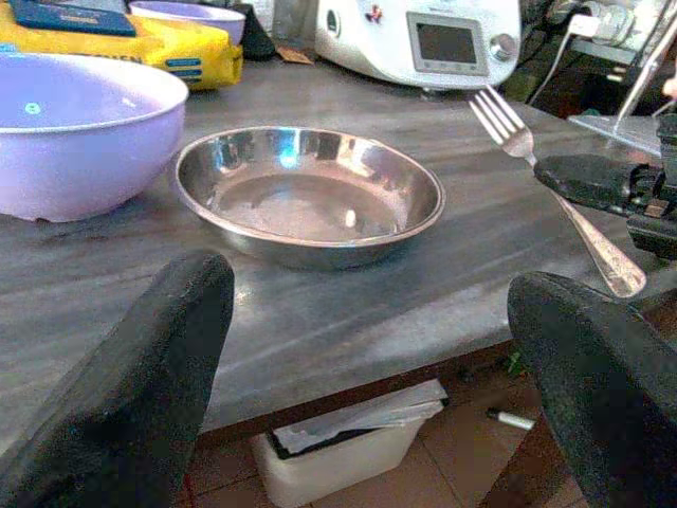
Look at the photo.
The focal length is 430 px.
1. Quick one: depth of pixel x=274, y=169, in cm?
Approx. 29.6 cm
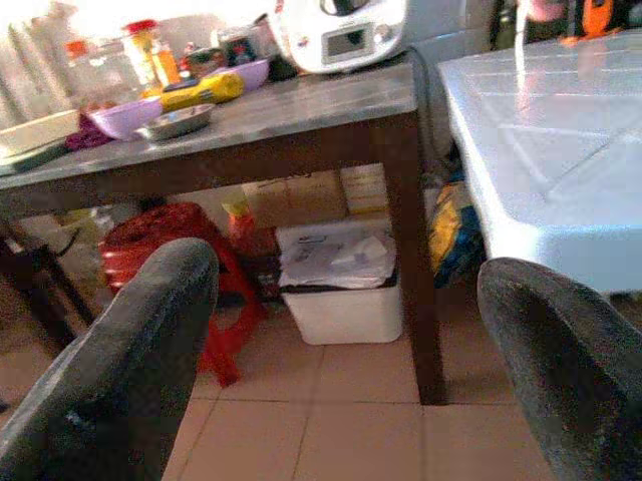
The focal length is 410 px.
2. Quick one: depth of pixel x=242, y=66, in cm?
Approx. 108.9 cm
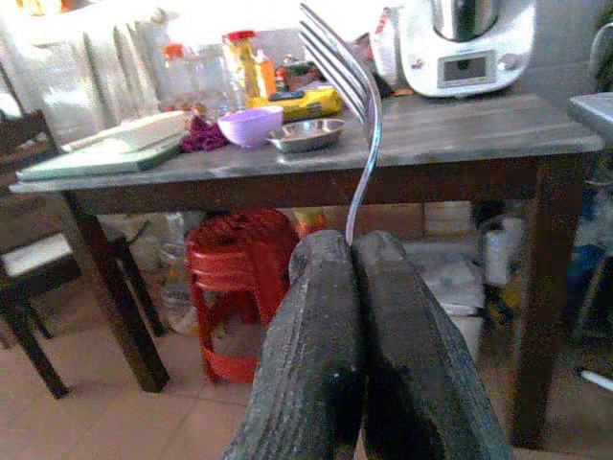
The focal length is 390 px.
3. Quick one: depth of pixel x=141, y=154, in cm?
Approx. 83.2 cm
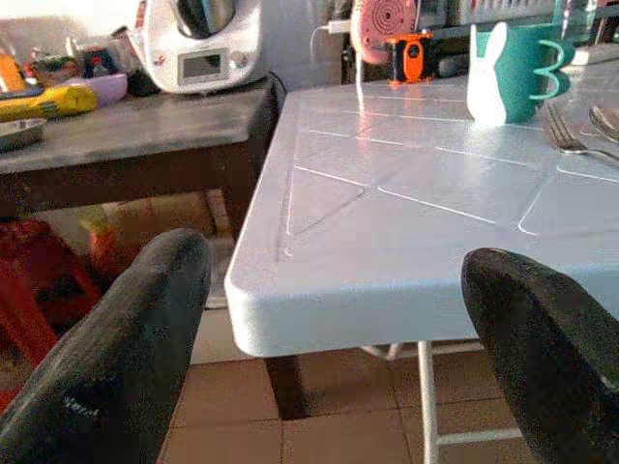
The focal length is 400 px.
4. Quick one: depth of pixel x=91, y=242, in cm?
Approx. 120.3 cm
